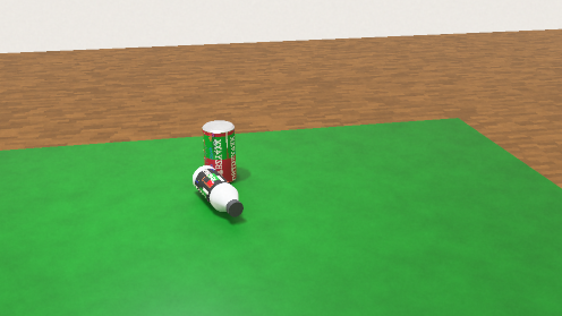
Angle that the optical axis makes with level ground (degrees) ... 23
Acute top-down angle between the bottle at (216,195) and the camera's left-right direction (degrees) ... 61
